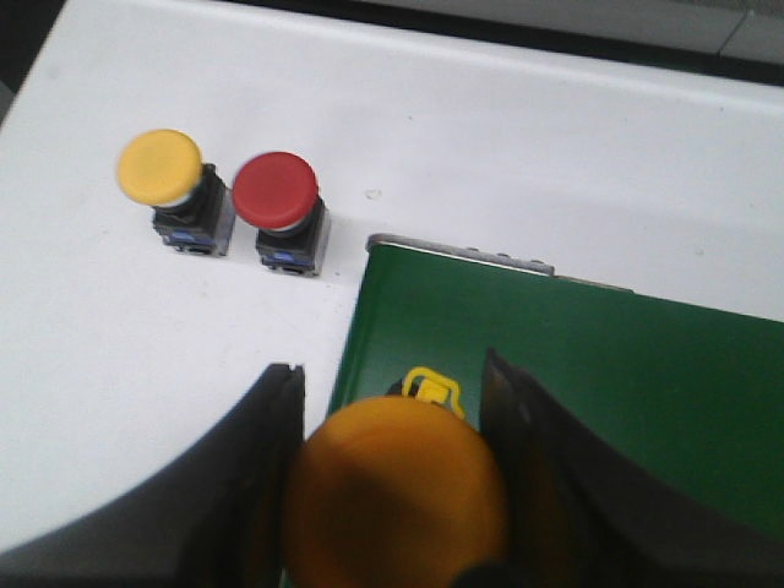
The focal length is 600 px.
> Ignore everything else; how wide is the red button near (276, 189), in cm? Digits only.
3.7
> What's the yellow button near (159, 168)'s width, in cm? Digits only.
3.6
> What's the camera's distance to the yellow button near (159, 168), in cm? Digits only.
27.1
